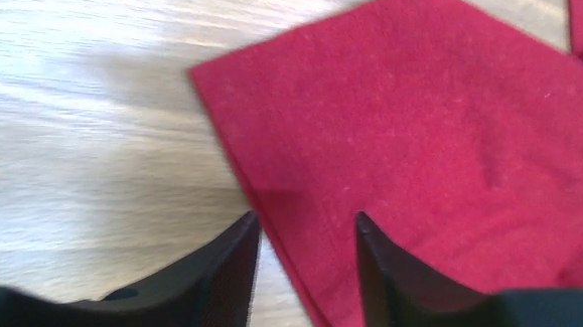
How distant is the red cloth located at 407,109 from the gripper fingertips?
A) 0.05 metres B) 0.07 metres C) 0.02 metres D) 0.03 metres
B)
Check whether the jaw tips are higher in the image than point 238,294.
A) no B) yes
B)
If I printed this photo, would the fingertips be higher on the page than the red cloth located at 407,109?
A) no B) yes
A)
